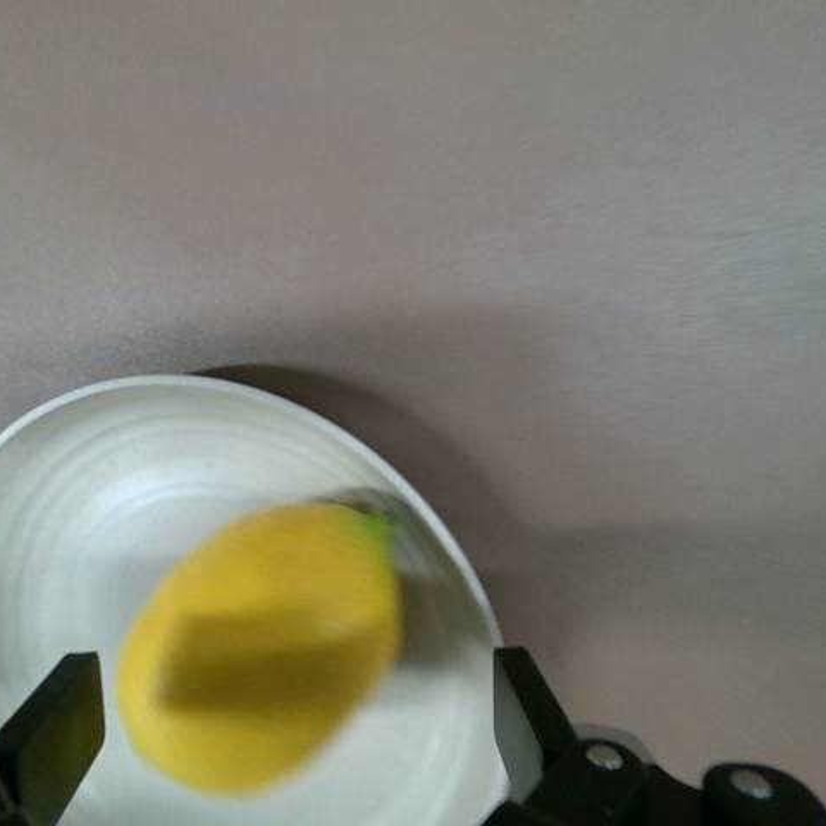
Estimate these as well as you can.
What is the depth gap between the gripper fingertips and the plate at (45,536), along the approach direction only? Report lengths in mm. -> Around 52 millimeters
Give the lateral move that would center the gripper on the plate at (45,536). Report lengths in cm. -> 8.4 centimeters left
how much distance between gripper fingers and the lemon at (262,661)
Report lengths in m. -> Around 0.015 meters
